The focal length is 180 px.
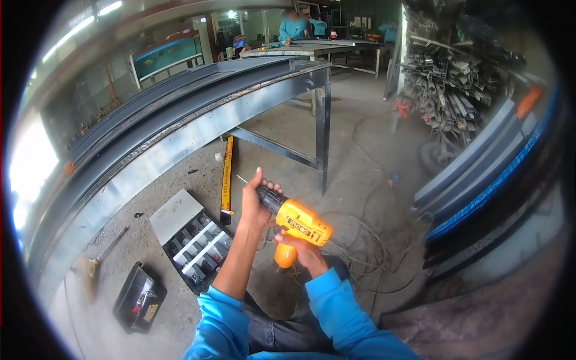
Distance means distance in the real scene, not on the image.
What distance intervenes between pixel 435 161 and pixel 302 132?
121.5cm

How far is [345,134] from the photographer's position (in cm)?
169.2

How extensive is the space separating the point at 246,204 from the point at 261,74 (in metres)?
0.343

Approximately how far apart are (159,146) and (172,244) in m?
0.867

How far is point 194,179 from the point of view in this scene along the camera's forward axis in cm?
137.3

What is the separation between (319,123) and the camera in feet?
2.687

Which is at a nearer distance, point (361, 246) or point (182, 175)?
point (361, 246)

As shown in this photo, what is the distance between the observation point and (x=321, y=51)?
152.2cm

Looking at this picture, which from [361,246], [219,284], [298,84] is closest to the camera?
[219,284]

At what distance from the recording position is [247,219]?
0.365m

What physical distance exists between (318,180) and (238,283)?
32.51 inches

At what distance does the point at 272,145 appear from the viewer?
2.110ft

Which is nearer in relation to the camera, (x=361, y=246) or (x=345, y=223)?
(x=361, y=246)

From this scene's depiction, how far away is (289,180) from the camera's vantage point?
4.338 feet

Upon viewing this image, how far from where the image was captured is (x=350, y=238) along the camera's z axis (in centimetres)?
91.6

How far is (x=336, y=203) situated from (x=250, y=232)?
0.821 m

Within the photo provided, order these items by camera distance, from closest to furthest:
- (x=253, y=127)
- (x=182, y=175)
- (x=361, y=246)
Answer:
(x=361, y=246) → (x=182, y=175) → (x=253, y=127)

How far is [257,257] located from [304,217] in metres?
0.678

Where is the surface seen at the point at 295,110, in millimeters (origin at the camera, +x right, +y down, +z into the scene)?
(23, -831, 2189)

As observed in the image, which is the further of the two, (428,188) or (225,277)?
(428,188)

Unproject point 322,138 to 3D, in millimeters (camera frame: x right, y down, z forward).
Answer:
(135, -187, 868)

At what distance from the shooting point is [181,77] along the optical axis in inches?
32.38

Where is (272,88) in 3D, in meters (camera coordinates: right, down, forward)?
(-0.063, -0.259, 0.492)
